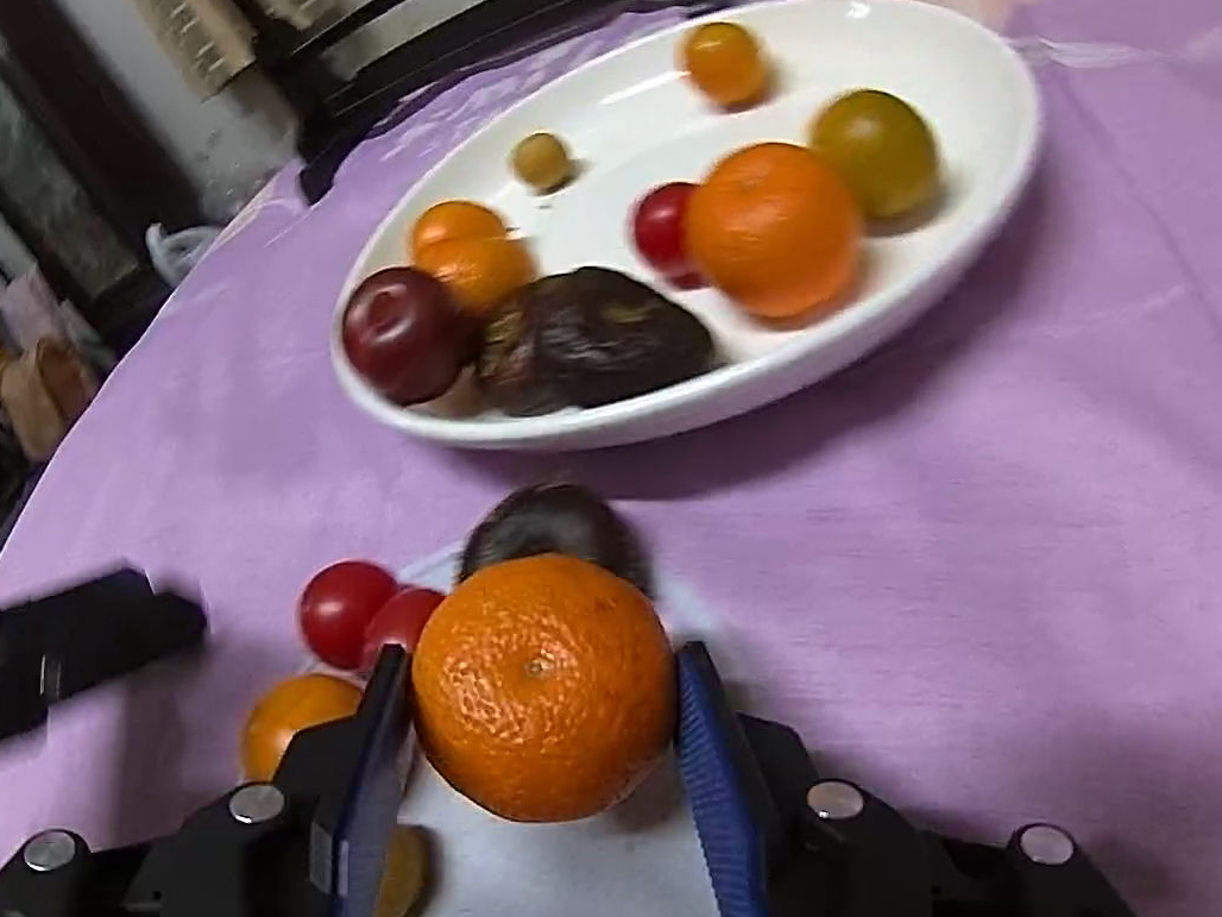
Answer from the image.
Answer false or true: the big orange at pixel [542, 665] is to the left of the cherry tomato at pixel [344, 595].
false
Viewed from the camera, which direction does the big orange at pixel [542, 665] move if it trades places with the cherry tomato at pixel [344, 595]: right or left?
left
